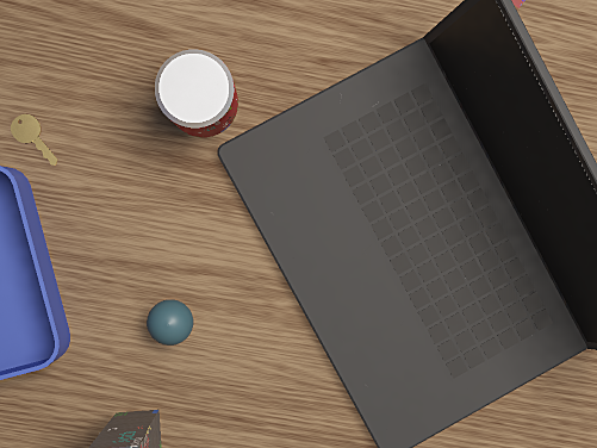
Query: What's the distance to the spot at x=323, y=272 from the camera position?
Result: The spot at x=323, y=272 sits about 40.7 inches away.
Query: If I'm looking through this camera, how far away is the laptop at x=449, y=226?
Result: The depth is 40.8 inches.
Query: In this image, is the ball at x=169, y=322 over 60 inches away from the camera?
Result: No
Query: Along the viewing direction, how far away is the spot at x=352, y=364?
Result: About 40.7 inches.
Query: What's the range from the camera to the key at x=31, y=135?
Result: Maybe 40.7 inches.
